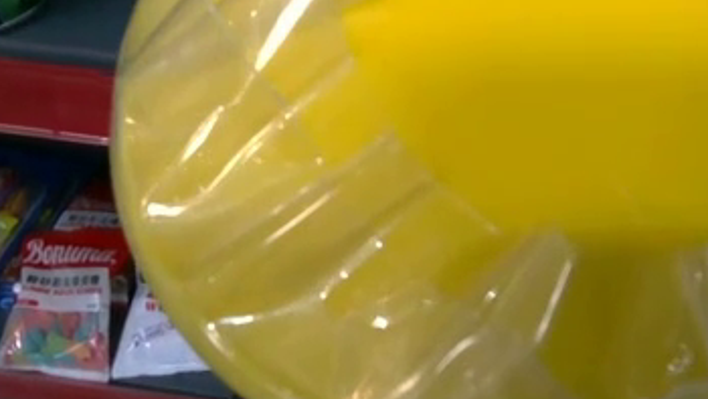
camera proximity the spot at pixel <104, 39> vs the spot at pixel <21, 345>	the spot at pixel <104, 39>
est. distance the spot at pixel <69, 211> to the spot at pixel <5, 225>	2.7 inches
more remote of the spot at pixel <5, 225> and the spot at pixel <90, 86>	the spot at pixel <5, 225>
